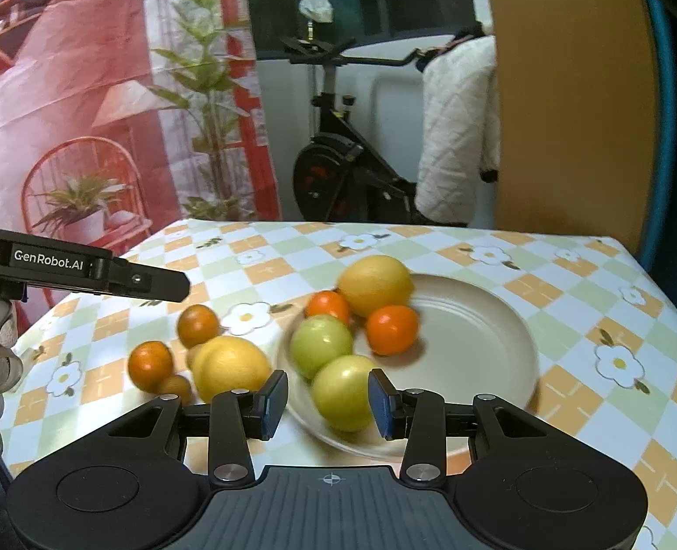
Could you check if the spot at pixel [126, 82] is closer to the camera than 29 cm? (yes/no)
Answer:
no
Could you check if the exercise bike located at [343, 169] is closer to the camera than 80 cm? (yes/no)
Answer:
no
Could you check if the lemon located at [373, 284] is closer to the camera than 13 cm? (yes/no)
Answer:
no
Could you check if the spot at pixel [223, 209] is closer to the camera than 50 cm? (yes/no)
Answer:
no
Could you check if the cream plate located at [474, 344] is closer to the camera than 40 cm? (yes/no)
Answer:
yes
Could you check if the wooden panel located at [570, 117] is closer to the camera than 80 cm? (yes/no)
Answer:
yes
